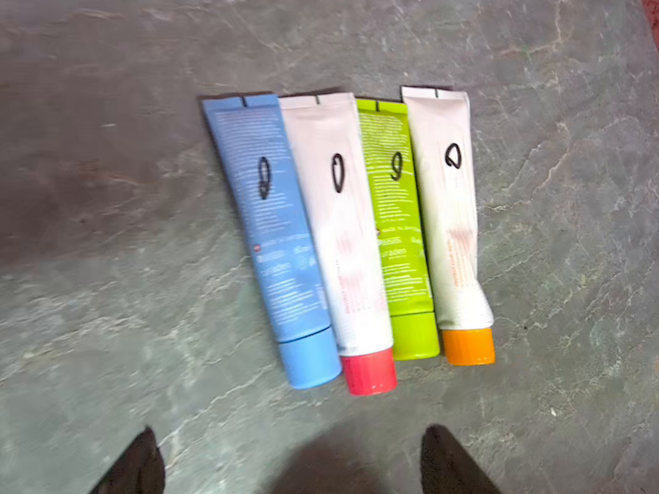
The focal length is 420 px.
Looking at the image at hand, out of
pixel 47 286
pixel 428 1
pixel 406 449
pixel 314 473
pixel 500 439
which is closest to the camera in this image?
pixel 47 286

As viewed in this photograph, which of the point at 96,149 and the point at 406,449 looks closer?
the point at 96,149

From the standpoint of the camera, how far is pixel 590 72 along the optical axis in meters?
0.386

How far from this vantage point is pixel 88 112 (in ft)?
0.646

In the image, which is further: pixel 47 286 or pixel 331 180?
pixel 331 180

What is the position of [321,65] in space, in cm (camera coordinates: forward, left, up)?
(26.2, 0.6, 11.0)

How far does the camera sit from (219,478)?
20.8cm

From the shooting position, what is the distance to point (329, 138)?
0.241 metres

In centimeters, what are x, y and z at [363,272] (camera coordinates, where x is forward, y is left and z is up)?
(22.8, -1.7, -1.2)

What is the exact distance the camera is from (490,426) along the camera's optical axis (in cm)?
28.6

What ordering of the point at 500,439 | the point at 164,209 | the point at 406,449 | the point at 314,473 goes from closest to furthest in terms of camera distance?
the point at 164,209
the point at 314,473
the point at 406,449
the point at 500,439

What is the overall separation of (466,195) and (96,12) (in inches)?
9.37

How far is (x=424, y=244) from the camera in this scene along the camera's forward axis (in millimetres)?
272

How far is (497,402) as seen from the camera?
0.291 m

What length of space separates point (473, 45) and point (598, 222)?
17.1 centimetres

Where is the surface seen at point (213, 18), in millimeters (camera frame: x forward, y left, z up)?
(232, 69, 127)

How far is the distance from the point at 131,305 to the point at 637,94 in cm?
47.4

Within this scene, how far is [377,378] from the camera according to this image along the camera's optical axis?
22.2cm

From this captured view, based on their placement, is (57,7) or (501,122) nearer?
(57,7)

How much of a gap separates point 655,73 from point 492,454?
390 millimetres

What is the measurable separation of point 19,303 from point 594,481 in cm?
37.6

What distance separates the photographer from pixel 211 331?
21.4 centimetres

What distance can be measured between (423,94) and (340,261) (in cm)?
13.6
